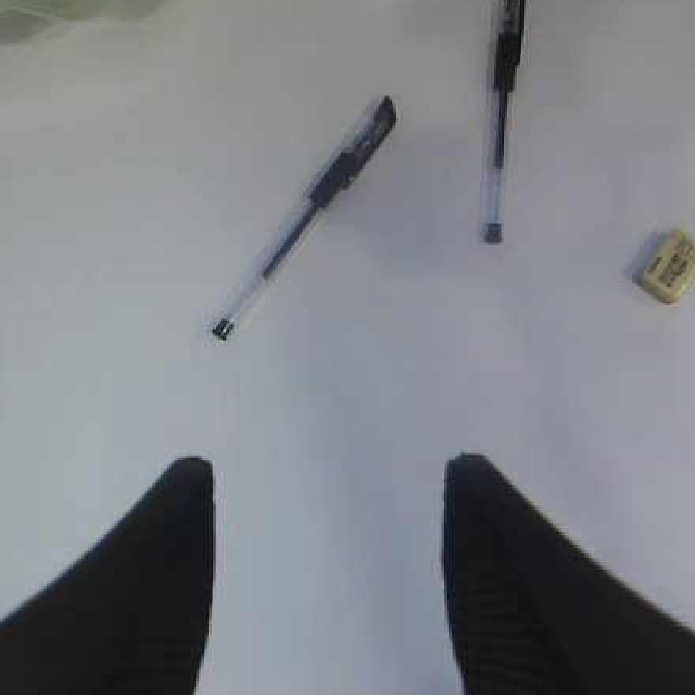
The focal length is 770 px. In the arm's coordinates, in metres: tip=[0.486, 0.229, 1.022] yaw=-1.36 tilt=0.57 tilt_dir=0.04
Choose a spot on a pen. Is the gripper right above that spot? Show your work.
Pen: at (376, 120)
Going straight down, the gripper lands at: (267, 475)
Error right in the image ≈ 0.052 m
Error up in the image ≈ 0.178 m
Image right, in the arm's axes = (cos(yaw), sin(yaw)) = (cos(-1.36), sin(-1.36)) = (0.209, -0.978)
Image up, in the arm's axes = (-sin(yaw), cos(yaw)) = (0.978, 0.209)
Move = error right × image right + error up × image up = 0.052 × (0.209, -0.978) + 0.178 × (0.978, 0.209) = (0.185, -0.014) m
Target = tip + move = (0.486, 0.229) + (0.185, -0.014) = (0.671, 0.215) m
Length of the move = √(0.185² + (-0.014)²) = 0.186 m
Lined up (within 0.02 m)? 0.186 ≥ 0.02, so no
